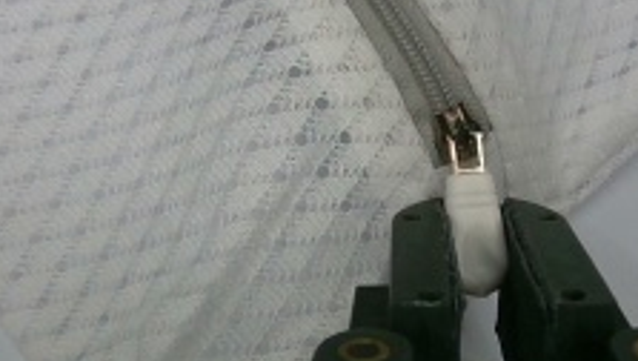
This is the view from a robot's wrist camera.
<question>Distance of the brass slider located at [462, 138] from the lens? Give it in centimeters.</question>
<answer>Roughly 9.4 centimeters.</answer>
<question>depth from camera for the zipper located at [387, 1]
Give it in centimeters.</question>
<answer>Looks like 11.2 centimeters.</answer>
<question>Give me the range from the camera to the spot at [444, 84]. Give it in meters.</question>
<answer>The depth is 0.099 meters.</answer>
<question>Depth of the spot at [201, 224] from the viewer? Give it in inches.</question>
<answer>Depth: 5.2 inches.</answer>
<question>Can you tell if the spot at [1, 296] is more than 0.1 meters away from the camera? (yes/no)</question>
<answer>Yes</answer>
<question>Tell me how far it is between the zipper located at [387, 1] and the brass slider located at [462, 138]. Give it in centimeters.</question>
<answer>3.3 centimeters</answer>
